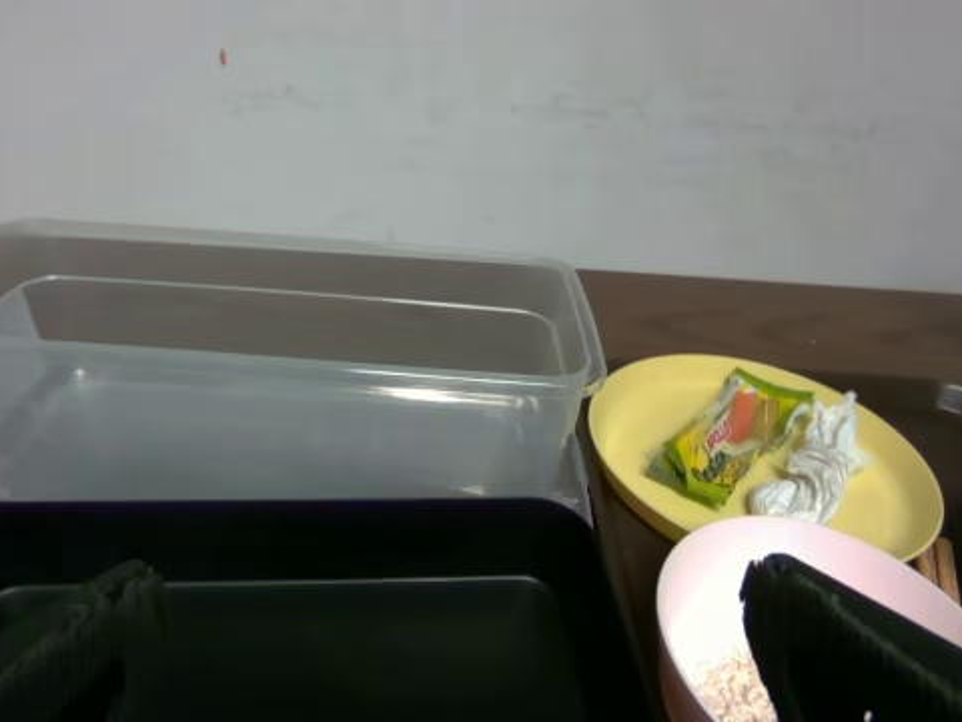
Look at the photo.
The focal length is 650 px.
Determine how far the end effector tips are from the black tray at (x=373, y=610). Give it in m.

Approximately 0.203 m

